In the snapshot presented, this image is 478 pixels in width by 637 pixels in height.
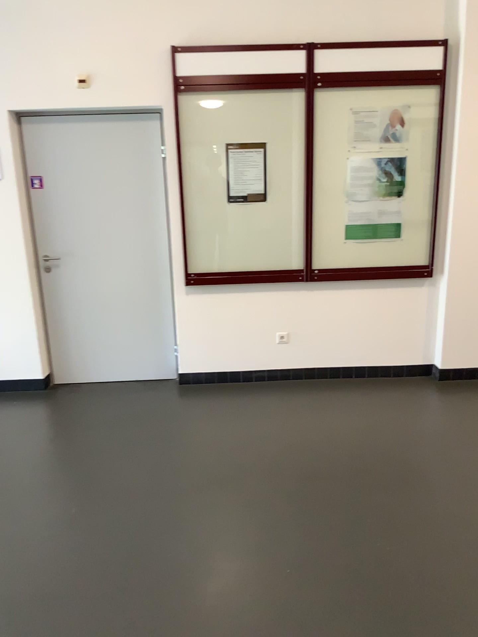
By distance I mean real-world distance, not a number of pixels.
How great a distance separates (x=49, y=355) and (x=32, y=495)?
1620 millimetres

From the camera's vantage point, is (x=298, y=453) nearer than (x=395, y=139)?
Yes

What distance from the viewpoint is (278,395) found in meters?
3.85

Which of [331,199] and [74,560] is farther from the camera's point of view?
[331,199]

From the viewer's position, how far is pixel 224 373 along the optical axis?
4.14 m

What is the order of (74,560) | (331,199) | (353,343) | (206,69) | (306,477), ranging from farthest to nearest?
(353,343) > (331,199) > (206,69) > (306,477) > (74,560)

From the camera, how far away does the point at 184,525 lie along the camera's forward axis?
2.44 m

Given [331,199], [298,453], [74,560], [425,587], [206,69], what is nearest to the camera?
[425,587]

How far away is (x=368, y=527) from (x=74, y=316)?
269cm

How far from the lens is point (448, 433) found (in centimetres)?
321

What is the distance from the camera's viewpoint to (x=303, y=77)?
3551mm

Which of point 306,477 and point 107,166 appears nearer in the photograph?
point 306,477

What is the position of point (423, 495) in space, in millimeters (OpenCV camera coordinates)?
(916, 909, 2609)

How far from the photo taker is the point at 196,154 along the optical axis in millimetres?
3688

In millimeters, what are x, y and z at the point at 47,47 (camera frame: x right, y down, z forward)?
(-1263, -1751, 3496)

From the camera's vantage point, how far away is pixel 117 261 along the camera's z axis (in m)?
3.99

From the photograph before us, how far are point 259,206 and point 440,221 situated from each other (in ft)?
4.34

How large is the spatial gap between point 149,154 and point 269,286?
129 centimetres

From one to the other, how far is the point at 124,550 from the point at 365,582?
40.2 inches

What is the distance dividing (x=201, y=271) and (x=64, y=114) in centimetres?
145

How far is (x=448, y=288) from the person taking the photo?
394 centimetres

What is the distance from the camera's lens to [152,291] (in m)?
4.05

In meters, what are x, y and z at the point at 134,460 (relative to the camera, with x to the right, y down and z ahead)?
(-0.59, 0.85, 3.02)
